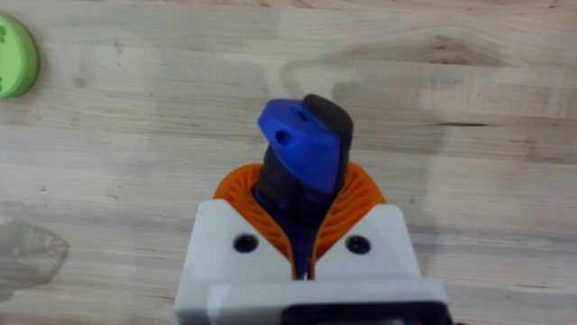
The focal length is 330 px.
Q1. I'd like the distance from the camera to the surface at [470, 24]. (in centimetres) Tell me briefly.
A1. From the lens, the surface at [470, 24] is about 32 centimeters away.

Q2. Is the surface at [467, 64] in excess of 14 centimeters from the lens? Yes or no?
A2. Yes.

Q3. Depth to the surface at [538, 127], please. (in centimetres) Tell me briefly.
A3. From where the picture was taken, the surface at [538, 127] is about 34 centimeters away.

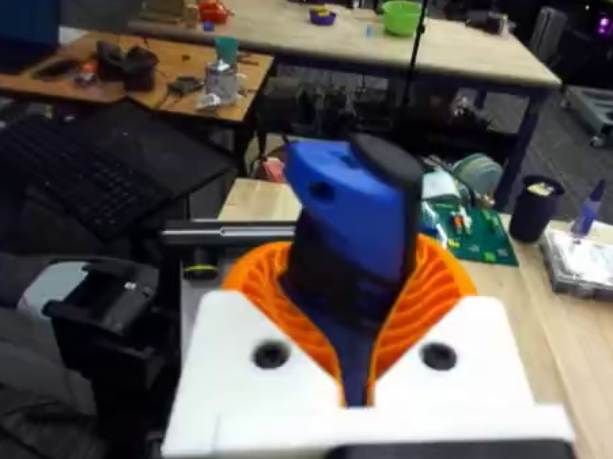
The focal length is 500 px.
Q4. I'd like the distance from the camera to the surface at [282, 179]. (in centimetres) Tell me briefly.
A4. From the lens, the surface at [282, 179] is about 108 centimeters away.

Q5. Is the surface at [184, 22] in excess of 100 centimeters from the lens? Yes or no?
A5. Yes.

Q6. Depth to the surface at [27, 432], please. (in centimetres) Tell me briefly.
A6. From where the picture was taken, the surface at [27, 432] is about 143 centimeters away.

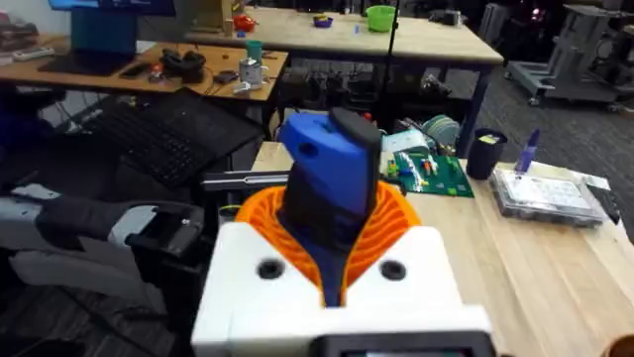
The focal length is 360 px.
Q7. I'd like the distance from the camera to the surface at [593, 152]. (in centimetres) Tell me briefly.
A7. From the lens, the surface at [593, 152] is about 278 centimeters away.

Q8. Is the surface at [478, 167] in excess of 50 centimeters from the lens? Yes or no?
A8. Yes.

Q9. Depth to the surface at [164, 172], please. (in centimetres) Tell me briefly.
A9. From where the picture was taken, the surface at [164, 172] is about 79 centimeters away.

